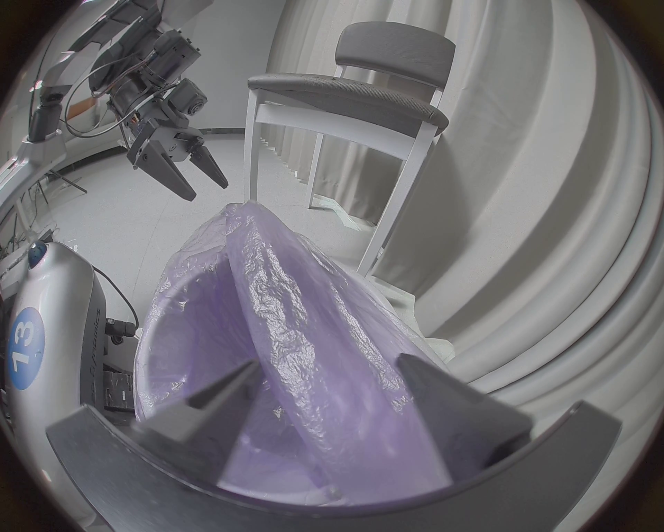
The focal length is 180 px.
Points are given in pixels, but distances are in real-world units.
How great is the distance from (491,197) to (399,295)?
36.6 centimetres

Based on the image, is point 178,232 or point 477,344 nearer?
point 477,344

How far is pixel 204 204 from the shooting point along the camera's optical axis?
2.129ft

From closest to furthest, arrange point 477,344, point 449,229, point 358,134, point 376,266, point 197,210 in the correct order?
point 358,134
point 477,344
point 449,229
point 376,266
point 197,210

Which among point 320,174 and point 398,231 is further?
point 320,174

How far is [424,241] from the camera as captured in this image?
41.0cm

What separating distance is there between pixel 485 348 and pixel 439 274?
8.21 inches

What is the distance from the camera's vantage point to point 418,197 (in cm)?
35.7

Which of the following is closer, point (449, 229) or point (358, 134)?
point (358, 134)

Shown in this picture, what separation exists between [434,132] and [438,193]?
0.518ft

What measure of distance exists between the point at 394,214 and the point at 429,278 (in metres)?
0.249

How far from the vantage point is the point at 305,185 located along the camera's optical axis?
3.169ft

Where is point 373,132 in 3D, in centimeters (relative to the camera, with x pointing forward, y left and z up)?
(23.9, -6.6, 21.2)

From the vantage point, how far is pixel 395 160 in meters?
0.559

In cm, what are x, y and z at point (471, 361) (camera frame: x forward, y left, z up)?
(29.2, -29.7, -20.0)

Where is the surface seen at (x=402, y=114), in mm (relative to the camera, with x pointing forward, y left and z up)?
(199, -103, 219)

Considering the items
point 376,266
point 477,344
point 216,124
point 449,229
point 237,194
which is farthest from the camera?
point 216,124

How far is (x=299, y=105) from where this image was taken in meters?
0.238

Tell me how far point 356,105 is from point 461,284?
38.4 centimetres

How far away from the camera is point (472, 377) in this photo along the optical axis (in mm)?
288

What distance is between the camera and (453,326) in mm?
364

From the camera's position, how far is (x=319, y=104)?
0.228 metres

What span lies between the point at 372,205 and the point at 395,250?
0.327m
